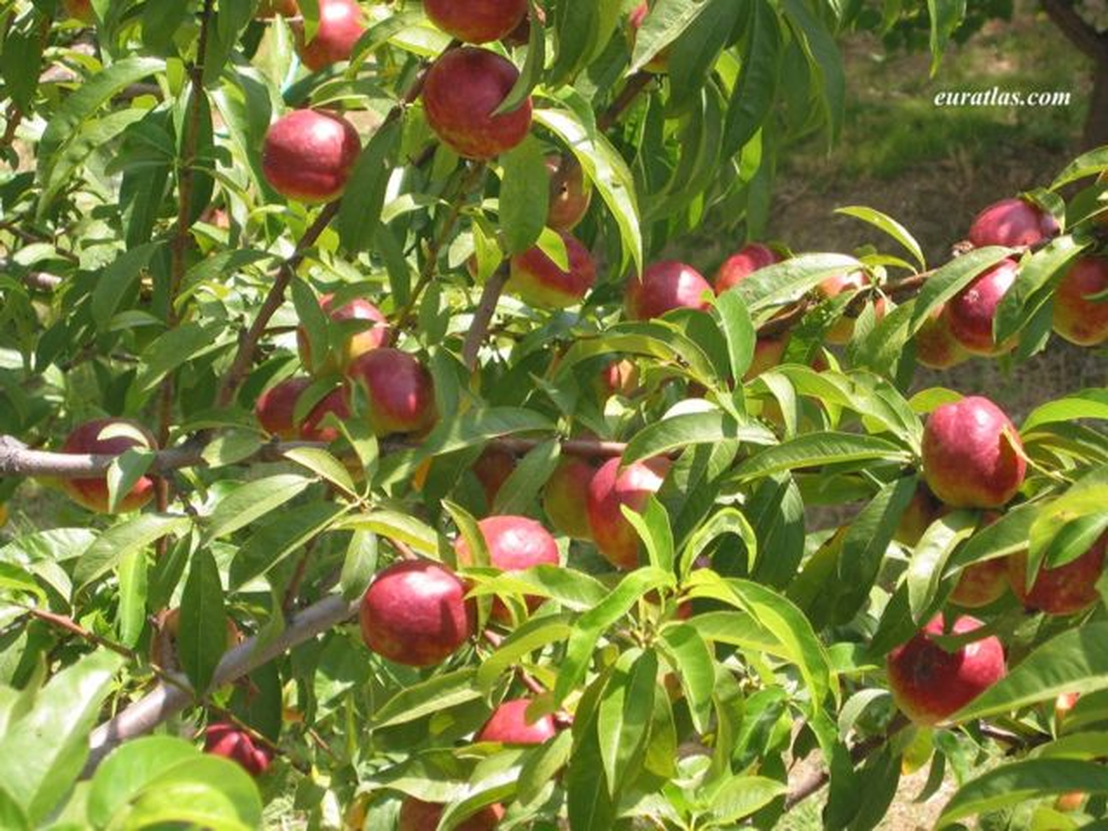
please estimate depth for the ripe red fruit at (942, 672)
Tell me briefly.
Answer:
1.29 m, roughly.
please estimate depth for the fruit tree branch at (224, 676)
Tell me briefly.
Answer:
1.36 m, roughly.
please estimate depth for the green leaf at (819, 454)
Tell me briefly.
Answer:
1.20 m, roughly.
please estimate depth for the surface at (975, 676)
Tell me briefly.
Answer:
1.30 m, roughly.
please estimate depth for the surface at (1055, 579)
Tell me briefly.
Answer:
1.18 m, roughly.
